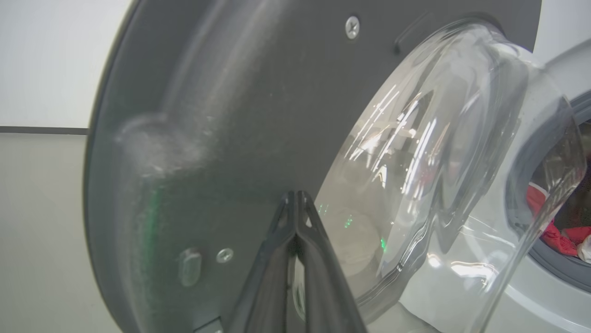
Operator: More than 200 mm between the camera and the spot at (540, 260)? Answer yes or no.
Robot: Yes
Operator: More than 300 mm between the camera and the spot at (529, 280)? Answer yes or no.
Robot: Yes
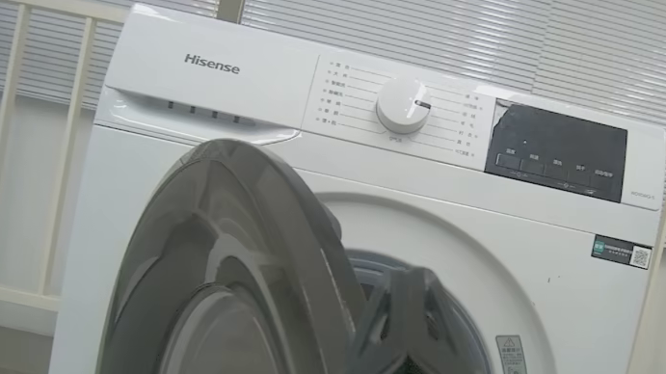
Operator: More than 300 mm between the camera and the spot at (546, 104)? Answer yes or no.
Robot: Yes
Operator: More than 190 mm between the camera and the spot at (474, 277)? Answer yes or no.
Robot: Yes
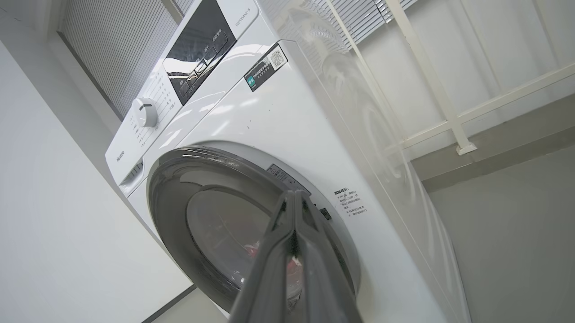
Operator: More than 2000 mm between the camera and the spot at (402, 132)? Answer yes or no.
Robot: No
Operator: More than 500 mm between the camera and the spot at (429, 40)? Answer yes or no.
Robot: Yes
